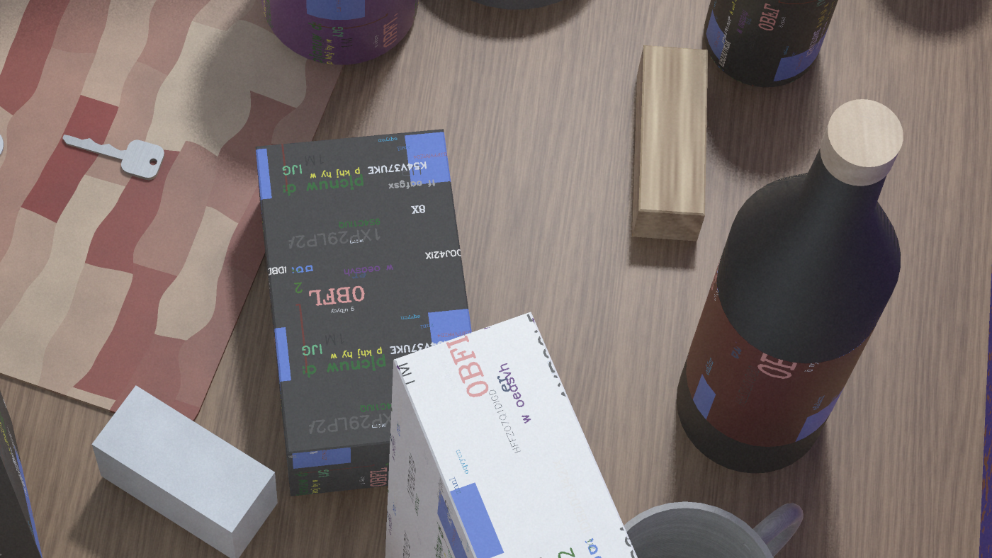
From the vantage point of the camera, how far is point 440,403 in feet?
3.080

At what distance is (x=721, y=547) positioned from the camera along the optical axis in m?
1.142

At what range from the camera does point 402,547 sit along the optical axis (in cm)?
110.8

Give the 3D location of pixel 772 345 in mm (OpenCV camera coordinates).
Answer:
(122, 29, 1070)

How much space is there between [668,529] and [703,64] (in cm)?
26.8

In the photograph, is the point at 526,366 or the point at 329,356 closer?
the point at 526,366

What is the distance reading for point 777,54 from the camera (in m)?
1.266

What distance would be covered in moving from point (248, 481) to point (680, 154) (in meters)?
0.284

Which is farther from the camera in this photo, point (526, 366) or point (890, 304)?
point (890, 304)

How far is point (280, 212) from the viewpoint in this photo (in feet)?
3.894

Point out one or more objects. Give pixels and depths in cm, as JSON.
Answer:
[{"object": "bottle", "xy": [794, 299], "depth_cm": 103.7}]

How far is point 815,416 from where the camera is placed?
45.49 inches

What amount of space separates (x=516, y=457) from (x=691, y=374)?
0.262 meters

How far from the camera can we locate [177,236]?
1.249 meters

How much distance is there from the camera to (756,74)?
4.223ft

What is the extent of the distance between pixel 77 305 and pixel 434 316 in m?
0.192

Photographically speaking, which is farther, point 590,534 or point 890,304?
point 890,304

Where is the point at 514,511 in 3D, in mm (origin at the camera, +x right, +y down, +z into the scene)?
(7, 88, 923)
